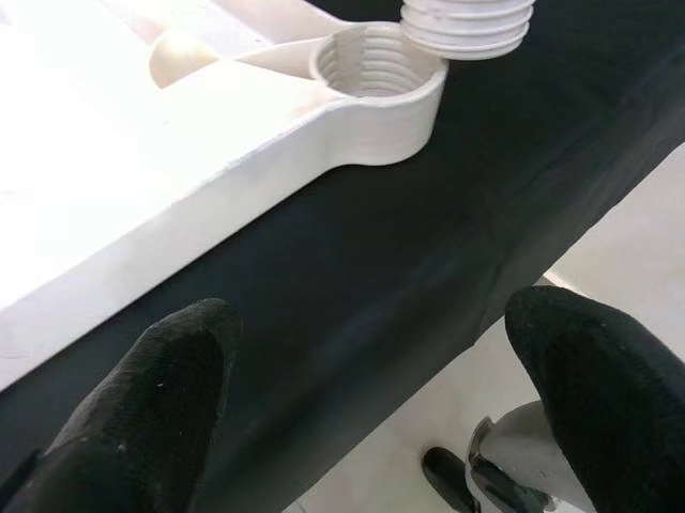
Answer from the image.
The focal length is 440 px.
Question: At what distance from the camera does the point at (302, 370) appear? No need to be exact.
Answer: 16 cm

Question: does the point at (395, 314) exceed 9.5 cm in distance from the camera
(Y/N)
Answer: Y

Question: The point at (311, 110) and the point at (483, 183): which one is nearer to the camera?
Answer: The point at (311, 110)

